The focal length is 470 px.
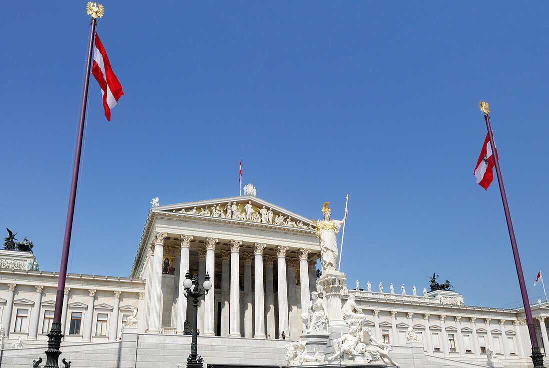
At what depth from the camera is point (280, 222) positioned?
167 feet

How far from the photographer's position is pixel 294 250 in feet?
169

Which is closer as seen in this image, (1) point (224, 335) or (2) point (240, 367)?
(2) point (240, 367)

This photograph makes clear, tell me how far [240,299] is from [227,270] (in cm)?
430

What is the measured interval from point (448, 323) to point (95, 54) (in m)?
58.8

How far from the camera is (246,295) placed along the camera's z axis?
173ft

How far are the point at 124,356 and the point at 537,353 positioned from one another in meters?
24.4

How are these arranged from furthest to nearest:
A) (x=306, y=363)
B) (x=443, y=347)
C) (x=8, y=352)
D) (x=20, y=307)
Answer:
(x=443, y=347) > (x=20, y=307) > (x=8, y=352) > (x=306, y=363)

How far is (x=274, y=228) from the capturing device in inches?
1982

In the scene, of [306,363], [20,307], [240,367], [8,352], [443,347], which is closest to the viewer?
[306,363]

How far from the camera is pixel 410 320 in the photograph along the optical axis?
2424 inches

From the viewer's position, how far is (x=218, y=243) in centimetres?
4981

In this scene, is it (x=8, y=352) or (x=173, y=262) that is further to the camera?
(x=173, y=262)

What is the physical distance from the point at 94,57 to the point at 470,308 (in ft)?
200

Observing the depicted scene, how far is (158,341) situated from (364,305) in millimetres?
33796

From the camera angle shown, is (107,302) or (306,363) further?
(107,302)

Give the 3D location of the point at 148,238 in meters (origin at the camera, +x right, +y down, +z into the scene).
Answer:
(-13.70, 5.91, 51.28)

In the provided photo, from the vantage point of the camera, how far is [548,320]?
6441 cm

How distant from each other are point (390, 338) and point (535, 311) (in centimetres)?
2034

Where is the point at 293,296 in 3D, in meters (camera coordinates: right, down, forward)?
(2.11, 12.56, 52.49)

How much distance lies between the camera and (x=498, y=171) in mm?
25839

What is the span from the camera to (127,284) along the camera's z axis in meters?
51.1

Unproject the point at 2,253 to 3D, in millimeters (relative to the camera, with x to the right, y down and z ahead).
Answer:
(-34818, 8945, 60383)
